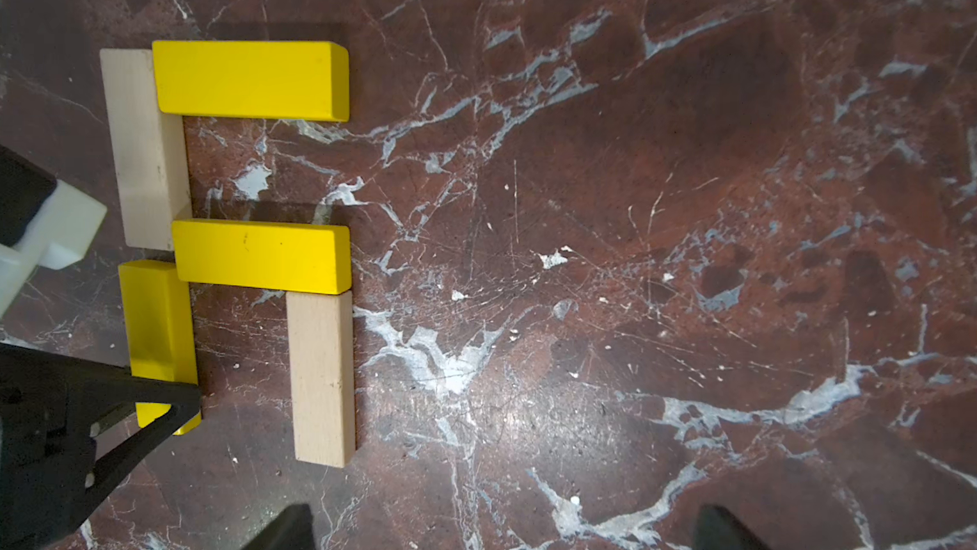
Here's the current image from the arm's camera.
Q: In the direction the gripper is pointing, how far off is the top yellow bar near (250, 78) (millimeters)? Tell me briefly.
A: 148 mm or so.
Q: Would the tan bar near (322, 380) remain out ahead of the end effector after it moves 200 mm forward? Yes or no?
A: No.
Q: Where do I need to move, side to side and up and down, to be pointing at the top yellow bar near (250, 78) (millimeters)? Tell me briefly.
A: 116 mm left and 75 mm up in the tool frame.
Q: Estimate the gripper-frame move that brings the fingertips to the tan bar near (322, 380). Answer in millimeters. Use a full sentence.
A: It's 94 mm left, 57 mm down and 113 mm forward in the gripper's frame.
